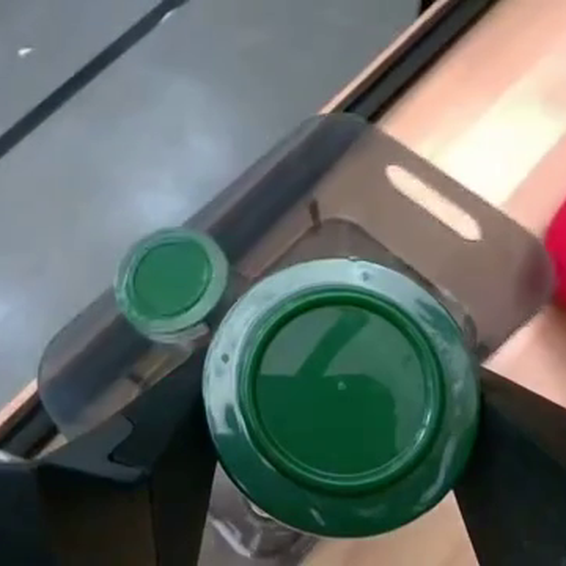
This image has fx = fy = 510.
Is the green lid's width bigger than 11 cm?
no
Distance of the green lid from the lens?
As far as I can tell, the green lid is 7.9 cm from the camera.
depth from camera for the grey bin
The camera sees the grey bin at a depth of 30.7 cm.
